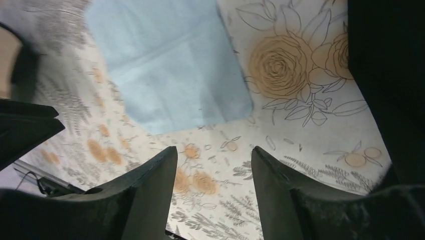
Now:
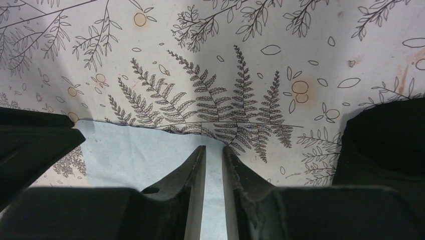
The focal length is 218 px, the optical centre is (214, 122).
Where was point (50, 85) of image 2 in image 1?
out of view
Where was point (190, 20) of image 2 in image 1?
out of view
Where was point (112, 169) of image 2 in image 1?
[113, 22]
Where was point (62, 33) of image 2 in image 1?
out of view
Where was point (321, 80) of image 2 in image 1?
out of view
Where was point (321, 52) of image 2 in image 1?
out of view
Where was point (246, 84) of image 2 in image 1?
out of view
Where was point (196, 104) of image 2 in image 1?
out of view
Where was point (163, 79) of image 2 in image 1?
out of view
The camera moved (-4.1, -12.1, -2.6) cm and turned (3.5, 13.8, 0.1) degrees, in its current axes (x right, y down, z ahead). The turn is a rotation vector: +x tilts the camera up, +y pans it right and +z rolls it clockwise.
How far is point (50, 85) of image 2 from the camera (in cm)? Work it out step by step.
In image 1: out of view, so can't triangulate
Estimated depth ≈ 17.8 cm
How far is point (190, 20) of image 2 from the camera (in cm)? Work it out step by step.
In image 1: out of view, so can't triangulate
Estimated depth ≈ 12.6 cm
